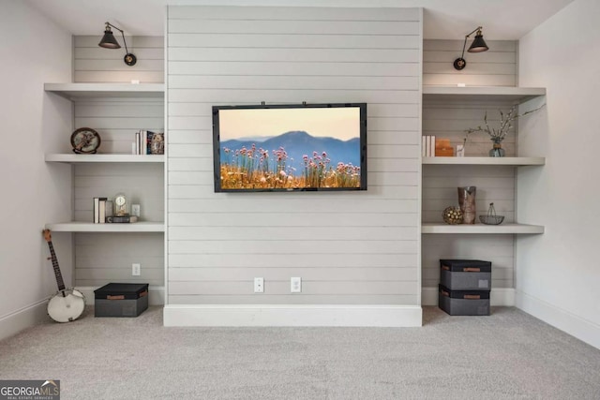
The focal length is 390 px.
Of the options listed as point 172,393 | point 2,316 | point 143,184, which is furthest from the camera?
point 143,184

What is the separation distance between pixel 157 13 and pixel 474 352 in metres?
3.69

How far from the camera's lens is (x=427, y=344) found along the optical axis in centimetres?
294

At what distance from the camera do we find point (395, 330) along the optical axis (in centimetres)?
324

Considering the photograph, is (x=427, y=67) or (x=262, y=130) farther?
(x=427, y=67)

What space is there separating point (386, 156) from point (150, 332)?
2.41 metres

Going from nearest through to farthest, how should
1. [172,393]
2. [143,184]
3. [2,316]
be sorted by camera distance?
[172,393]
[2,316]
[143,184]

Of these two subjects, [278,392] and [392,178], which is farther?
[392,178]

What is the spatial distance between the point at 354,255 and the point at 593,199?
1.87 metres

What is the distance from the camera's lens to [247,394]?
2.22 meters

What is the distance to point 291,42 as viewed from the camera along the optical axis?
3314 mm

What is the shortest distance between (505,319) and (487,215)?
0.95 metres

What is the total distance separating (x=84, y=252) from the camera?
154 inches

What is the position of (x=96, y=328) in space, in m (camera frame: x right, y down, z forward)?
(-1.69, 1.06, 3.26)

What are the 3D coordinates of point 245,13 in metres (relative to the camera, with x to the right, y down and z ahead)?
(-0.46, -1.56, 3.29)

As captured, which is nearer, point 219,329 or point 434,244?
point 219,329

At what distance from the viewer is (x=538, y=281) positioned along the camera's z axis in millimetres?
3641

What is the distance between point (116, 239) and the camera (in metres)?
3.92

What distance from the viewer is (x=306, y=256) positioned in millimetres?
3350

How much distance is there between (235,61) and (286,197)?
1218 millimetres

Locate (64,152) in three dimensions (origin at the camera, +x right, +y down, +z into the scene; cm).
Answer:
(-224, -46, 375)

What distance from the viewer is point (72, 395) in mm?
2191

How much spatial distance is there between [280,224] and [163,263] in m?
1.40
